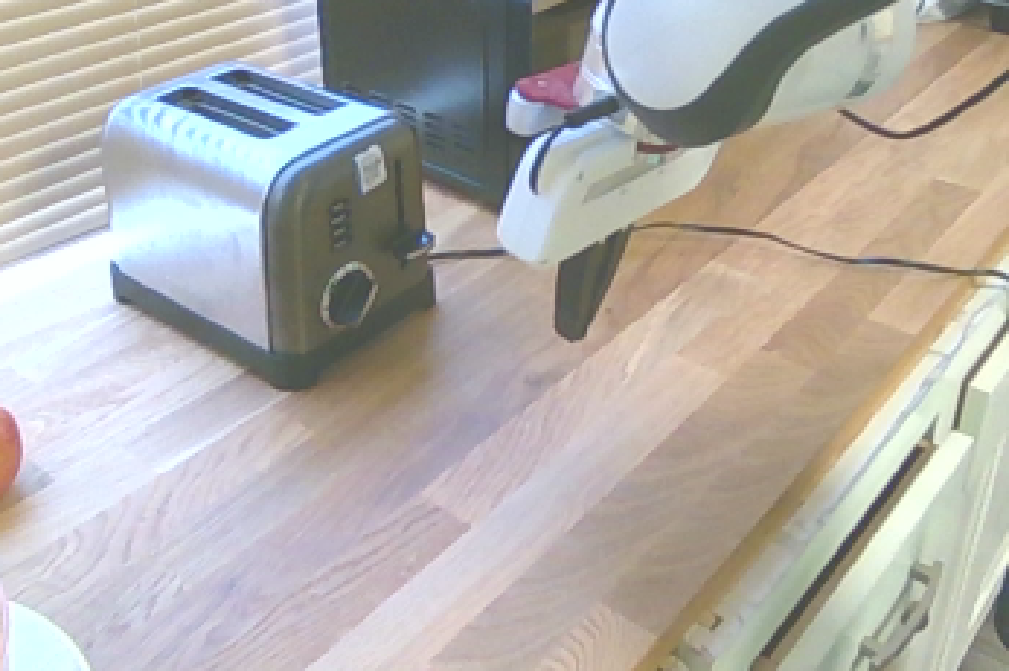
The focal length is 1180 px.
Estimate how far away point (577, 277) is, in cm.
76.4
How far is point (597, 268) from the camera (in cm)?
76.1
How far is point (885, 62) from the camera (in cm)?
59.5
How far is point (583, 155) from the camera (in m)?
0.656
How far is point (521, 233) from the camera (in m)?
0.672
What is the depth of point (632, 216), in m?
0.744
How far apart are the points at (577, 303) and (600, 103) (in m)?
0.159
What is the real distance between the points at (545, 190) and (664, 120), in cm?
12.4
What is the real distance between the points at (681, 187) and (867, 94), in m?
0.193
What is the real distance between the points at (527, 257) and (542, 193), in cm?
4.1
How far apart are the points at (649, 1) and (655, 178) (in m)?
0.223
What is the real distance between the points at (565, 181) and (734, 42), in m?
0.163
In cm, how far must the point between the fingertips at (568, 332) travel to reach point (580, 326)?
2.0
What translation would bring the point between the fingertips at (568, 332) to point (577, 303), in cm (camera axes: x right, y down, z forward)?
0.4, -2.3, -3.0
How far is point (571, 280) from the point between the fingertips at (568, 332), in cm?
5.2
